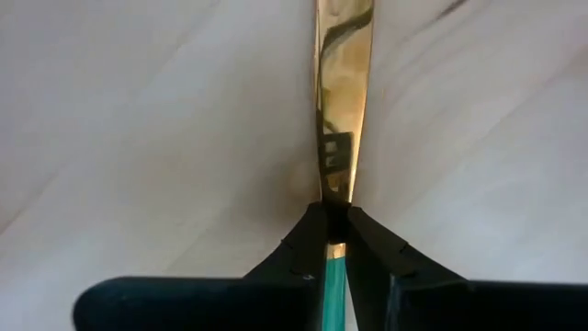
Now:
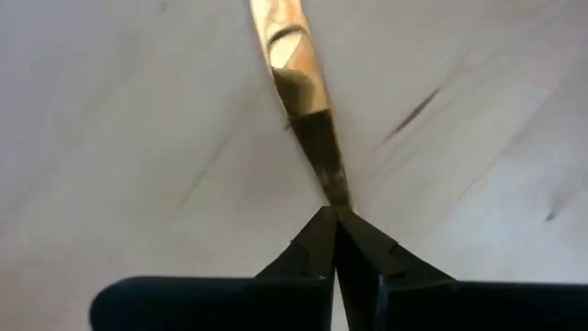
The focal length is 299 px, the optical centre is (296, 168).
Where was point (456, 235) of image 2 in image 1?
[511, 174]
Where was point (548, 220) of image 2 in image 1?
out of view
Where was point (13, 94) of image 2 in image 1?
out of view
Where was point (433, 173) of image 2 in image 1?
[499, 79]
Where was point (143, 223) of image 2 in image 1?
[97, 80]
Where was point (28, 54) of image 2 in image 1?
out of view
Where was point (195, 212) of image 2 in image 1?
[170, 76]
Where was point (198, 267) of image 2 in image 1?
[167, 156]
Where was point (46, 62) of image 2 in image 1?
out of view
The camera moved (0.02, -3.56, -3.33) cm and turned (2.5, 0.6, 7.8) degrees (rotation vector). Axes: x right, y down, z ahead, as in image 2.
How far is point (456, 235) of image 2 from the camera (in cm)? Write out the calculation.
Match in image 1: (511, 174)
Lens distortion: small
Corrected for the turn = (511, 174) rotated by (-2.5, -0.6, -7.8) degrees = (506, 158)
Parallax in y = 158 − 235 = -77 px
Pixels from centre = 158 − 168 = -10 px
Depth = (focal length × move down − pixels from centre × move ahead) / parallax = (299 × (-3.56) − (-10) × (-3.33)) / (-77) = (-1064.44 − 33.3) / (-77) = -1097.74 / (-77) = 14.3 cm
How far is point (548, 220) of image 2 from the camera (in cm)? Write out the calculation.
Match in image 1: out of view, so can't triangulate
Depth ≈ 14.6 cm
